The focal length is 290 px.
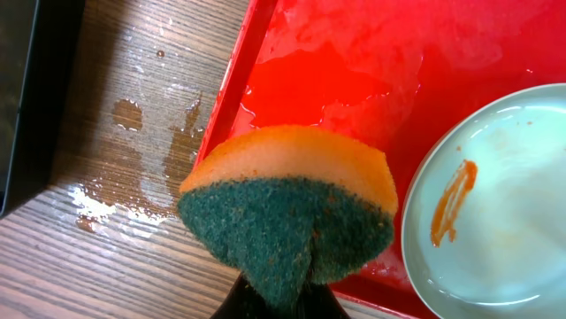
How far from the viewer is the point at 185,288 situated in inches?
8.85

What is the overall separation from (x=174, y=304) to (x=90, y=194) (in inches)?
4.20

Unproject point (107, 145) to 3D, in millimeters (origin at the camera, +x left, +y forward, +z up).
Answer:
(124, 201, 10)

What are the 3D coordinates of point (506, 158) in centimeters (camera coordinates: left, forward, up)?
(-15.9, 20.2, 0.2)

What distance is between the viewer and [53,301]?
22.6 centimetres

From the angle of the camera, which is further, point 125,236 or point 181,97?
point 125,236

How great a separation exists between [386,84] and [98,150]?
20.4 centimetres

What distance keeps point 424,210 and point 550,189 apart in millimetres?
94

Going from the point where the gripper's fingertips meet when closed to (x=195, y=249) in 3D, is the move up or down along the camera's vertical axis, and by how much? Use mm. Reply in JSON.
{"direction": "down", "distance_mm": 34}

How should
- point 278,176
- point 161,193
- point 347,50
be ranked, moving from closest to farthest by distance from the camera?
point 278,176, point 347,50, point 161,193

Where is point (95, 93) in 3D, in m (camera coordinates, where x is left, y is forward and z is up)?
(0.127, 0.193, 0.045)

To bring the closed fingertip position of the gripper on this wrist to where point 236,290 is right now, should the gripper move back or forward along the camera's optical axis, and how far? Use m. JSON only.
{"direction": "back", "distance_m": 0.028}

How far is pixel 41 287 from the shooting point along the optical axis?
22.3 cm

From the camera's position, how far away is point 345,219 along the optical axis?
0.07m

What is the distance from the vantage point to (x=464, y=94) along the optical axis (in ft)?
0.64

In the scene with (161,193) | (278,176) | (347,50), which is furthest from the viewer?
(161,193)

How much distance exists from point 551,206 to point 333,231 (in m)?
0.23

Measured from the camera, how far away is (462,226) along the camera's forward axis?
212 millimetres

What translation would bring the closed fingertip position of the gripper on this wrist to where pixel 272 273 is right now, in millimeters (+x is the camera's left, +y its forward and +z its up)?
(2, -28, 7)

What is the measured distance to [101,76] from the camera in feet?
0.63

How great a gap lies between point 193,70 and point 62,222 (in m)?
0.15

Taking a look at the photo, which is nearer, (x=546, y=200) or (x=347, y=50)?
(x=347, y=50)

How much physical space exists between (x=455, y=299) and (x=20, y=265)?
1.090 ft

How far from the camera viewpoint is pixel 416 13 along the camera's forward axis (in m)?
0.18

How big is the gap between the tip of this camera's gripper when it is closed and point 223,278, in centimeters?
14.8

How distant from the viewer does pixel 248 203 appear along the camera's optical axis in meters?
0.07

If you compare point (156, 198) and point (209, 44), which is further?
point (156, 198)
